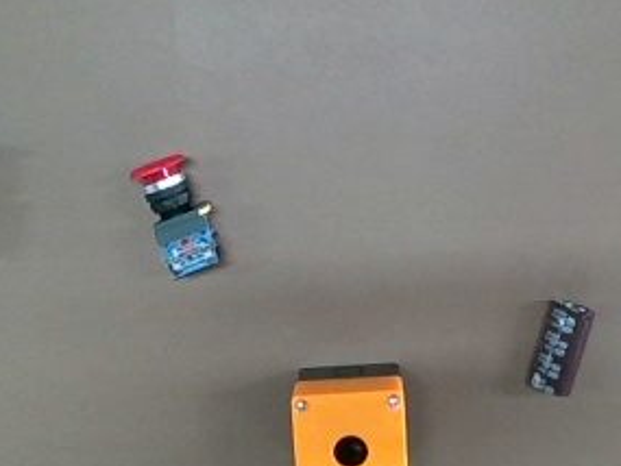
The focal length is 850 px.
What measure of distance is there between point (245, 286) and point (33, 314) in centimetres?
14.9

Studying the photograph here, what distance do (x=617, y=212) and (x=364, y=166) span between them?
0.18 m

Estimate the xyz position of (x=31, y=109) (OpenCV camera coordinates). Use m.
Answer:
(-0.188, -0.084, 0.586)

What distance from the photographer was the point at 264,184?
0.58 metres

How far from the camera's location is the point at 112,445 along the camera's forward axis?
0.62 meters

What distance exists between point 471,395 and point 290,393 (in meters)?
0.13

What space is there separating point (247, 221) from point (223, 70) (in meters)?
0.10

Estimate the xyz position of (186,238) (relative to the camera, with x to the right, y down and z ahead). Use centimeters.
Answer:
(-8.0, 0.3, 56.4)

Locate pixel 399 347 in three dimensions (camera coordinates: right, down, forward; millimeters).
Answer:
(64, 80, 596)

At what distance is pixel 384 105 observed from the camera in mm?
571

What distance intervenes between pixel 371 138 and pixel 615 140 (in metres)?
0.17

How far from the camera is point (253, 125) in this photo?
0.58 metres

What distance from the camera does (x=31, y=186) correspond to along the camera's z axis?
59.4 centimetres

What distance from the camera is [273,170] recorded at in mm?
582

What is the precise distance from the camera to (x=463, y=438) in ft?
1.98

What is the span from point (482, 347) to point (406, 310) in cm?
6.1

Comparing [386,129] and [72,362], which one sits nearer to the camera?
[386,129]

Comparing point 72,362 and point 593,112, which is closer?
point 593,112

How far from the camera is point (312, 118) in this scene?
57.5 cm

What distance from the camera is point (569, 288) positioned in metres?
0.58
